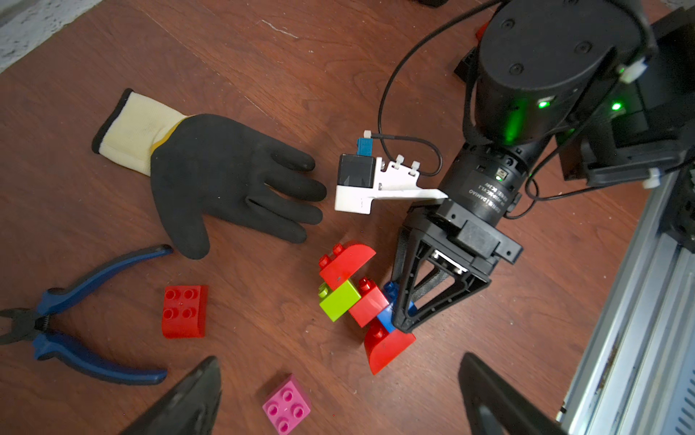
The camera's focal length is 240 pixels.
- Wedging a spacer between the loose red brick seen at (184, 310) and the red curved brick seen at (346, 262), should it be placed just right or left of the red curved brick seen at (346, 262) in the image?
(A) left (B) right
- A
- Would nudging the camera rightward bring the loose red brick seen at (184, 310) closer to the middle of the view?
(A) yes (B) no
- B
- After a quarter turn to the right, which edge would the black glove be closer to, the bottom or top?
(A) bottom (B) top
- B
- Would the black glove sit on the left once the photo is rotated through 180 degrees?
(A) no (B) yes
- A
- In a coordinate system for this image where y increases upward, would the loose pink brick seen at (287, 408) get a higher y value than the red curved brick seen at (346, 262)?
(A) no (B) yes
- A
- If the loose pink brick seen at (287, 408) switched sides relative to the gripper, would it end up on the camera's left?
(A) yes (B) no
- B
